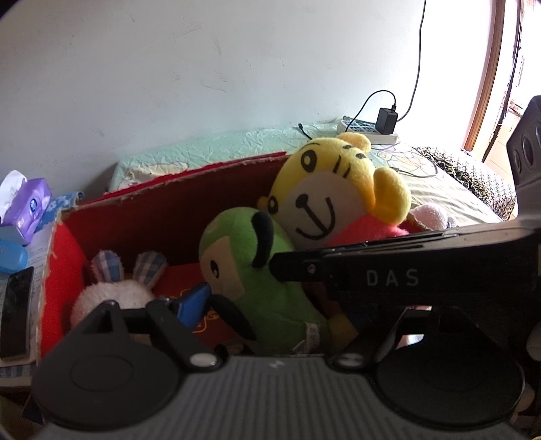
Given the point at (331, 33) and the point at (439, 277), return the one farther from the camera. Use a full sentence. For the point at (331, 33) versus the point at (439, 277), the deeper object is the point at (331, 33).
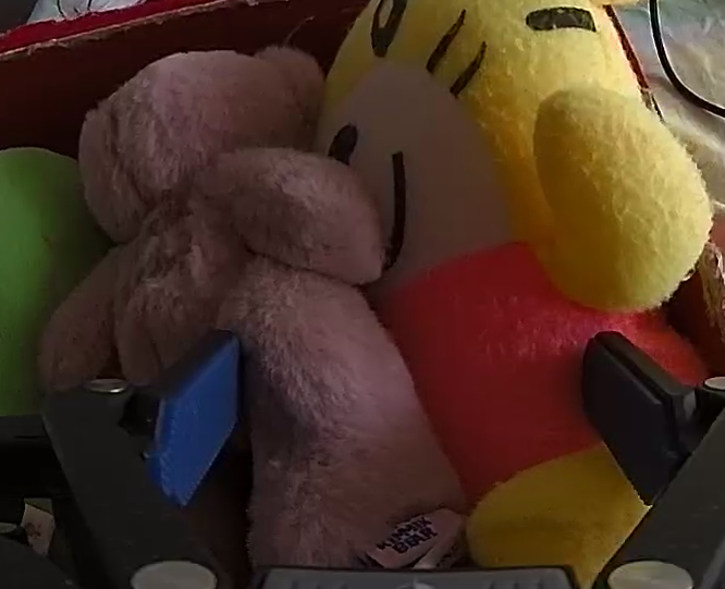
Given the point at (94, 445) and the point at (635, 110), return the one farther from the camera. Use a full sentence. For the point at (94, 445) versus the point at (635, 110), the deeper object is the point at (635, 110).
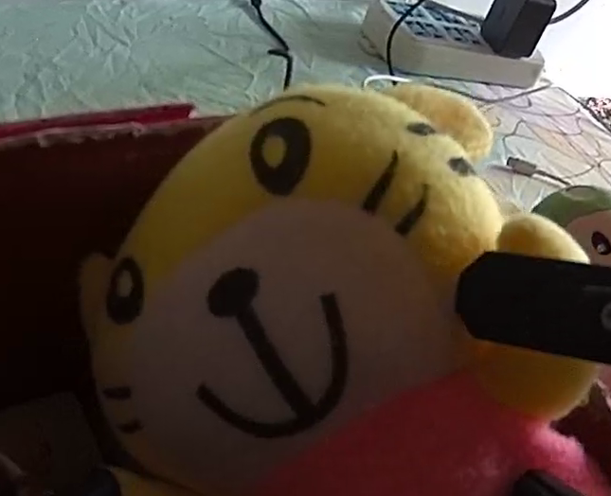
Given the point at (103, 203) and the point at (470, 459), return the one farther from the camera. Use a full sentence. For the point at (103, 203) versus the point at (470, 459), the deeper object is the point at (103, 203).
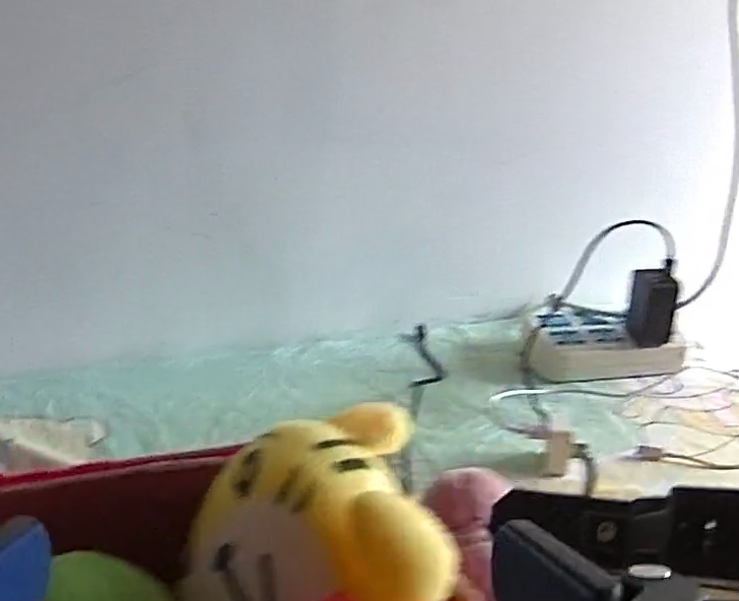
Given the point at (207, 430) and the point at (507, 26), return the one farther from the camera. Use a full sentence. For the point at (207, 430) versus the point at (507, 26), the deeper object is the point at (507, 26).
